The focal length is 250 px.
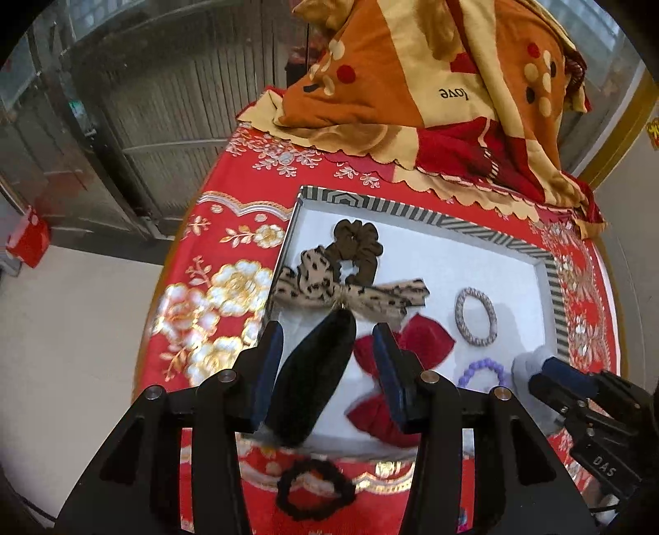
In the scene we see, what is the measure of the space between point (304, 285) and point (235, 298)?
70 mm

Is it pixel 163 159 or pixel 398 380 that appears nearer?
pixel 398 380

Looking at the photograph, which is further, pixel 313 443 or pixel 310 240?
pixel 310 240

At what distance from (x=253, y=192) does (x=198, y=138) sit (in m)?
0.56

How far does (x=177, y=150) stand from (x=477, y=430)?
928mm

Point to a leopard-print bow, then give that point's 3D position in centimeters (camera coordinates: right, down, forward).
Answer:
(330, 287), at (0.3, 1.4, 19.8)

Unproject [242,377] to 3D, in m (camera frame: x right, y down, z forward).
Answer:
(-0.028, 0.036, 0.077)

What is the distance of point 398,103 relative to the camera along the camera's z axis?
306 mm

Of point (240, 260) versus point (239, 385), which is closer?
point (239, 385)

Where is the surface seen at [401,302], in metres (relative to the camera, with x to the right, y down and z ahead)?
(0.063, 0.027, 0.206)

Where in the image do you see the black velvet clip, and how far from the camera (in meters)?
[313, 371], 0.160 meters

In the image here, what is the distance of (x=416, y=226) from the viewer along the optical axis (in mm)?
258

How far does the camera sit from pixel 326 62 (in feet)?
1.01

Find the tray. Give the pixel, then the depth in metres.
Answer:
(412,213), 0.244 metres

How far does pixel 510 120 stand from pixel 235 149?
436 millimetres

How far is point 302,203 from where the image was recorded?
0.25 m

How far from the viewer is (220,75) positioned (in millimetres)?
445

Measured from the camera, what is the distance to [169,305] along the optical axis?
19.9 centimetres

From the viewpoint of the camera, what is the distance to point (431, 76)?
0.28 metres

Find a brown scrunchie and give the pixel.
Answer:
[363,242]

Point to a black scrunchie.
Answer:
[284,494]

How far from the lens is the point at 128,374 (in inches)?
33.66

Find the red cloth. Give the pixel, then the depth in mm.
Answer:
(231, 254), 240 mm
